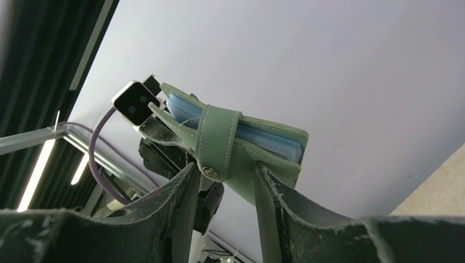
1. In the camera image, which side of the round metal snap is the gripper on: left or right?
right
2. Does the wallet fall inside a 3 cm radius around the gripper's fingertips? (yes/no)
yes
